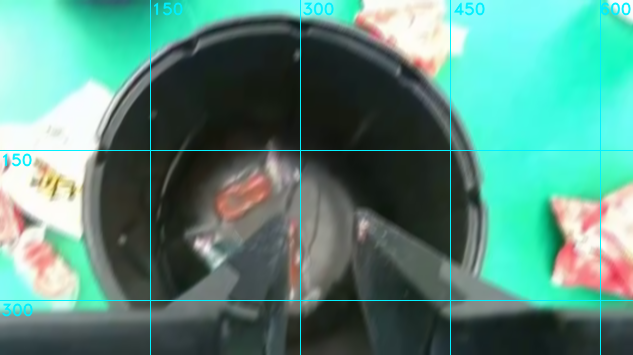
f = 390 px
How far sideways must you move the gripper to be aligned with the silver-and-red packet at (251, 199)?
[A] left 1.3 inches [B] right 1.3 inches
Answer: A
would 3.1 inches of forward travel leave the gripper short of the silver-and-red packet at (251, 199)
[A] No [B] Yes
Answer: B
